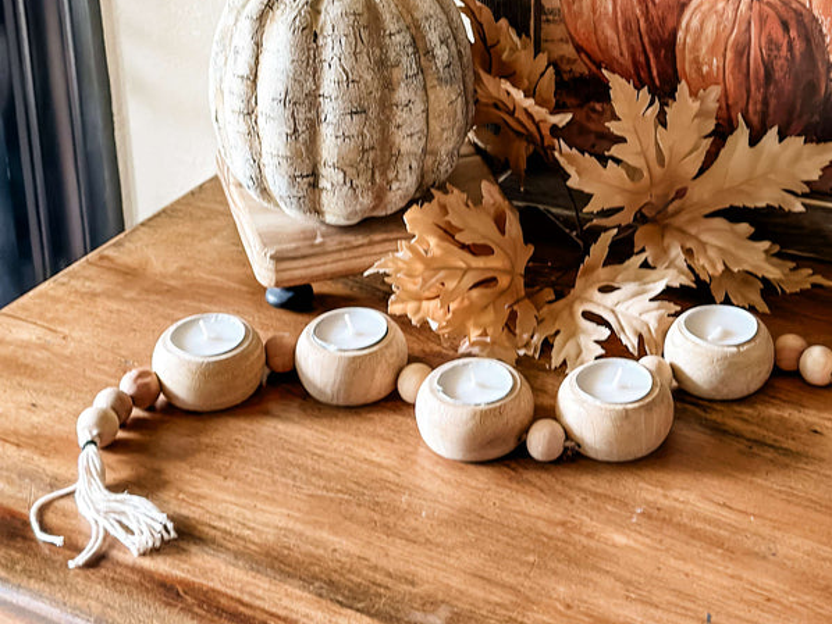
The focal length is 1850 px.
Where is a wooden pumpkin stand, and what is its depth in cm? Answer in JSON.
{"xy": [320, 243], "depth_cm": 93.9}
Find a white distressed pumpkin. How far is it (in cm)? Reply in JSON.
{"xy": [341, 75], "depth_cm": 89.8}
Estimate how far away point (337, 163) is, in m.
0.916
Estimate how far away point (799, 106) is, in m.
0.974
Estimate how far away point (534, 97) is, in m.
1.004
